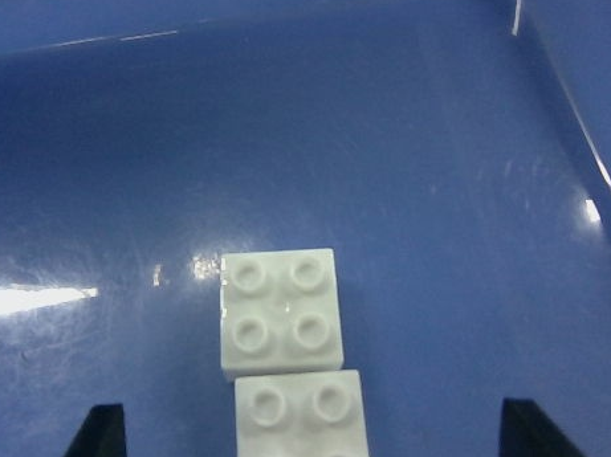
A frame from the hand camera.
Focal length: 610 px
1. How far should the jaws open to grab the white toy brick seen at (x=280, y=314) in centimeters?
3.1cm
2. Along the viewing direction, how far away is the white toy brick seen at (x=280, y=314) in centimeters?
16.5cm
